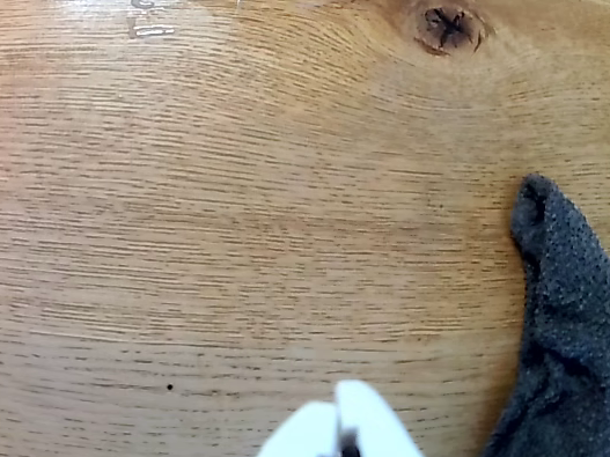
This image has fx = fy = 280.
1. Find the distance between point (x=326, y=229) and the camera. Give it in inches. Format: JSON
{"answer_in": 4.5}
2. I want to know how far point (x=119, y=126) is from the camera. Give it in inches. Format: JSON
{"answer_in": 4.3}
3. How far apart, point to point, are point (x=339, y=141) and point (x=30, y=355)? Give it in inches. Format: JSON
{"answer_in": 5.4}
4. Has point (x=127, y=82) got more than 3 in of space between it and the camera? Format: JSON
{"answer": true}
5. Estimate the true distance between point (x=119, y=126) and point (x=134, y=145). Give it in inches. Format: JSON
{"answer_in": 0.4}
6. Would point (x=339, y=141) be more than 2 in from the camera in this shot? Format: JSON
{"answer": true}
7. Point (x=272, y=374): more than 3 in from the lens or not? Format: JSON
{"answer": true}
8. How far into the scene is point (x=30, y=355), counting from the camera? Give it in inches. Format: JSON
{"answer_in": 3.7}
